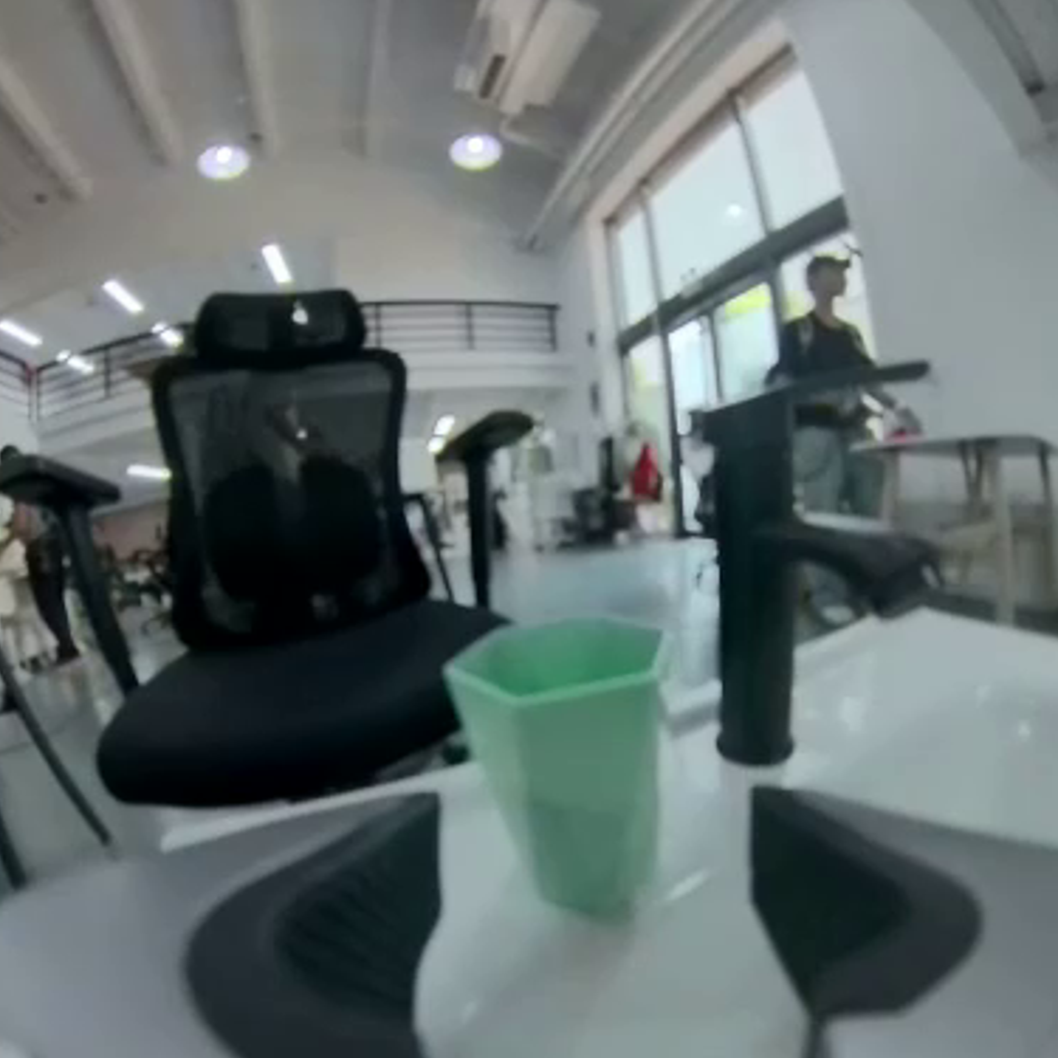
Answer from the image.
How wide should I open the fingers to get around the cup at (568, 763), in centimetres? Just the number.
5.3

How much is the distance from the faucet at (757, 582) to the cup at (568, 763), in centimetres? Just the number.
11.4

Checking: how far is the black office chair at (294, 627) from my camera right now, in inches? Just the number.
25.9

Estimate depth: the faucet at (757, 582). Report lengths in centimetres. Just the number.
17.7

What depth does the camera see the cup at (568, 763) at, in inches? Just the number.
4.3

